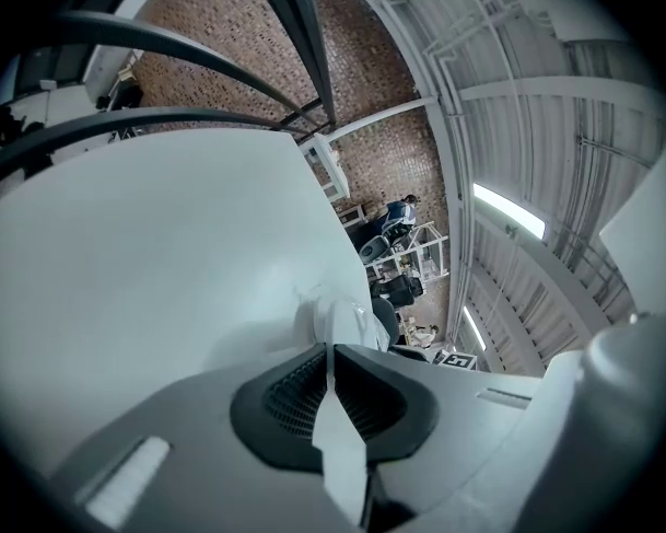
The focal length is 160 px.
How far is the point at column 261, row 125 away from the point at column 353, row 285 (m)?
=> 1.04 m
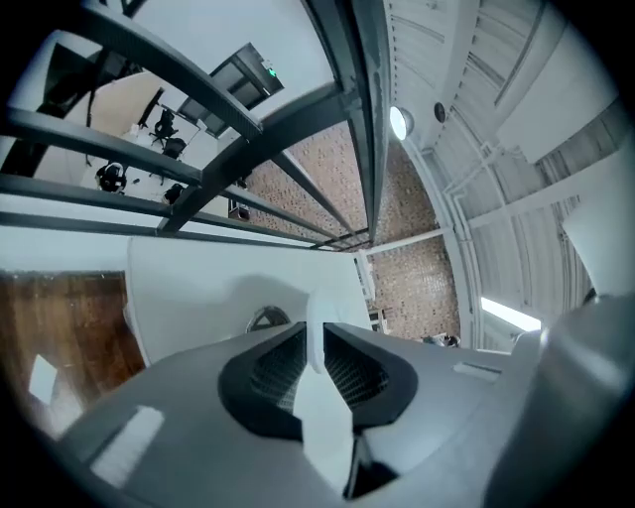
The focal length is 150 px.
How far is the point at column 348, row 217 away from the point at column 436, row 266 (m)?
=> 2.04 m
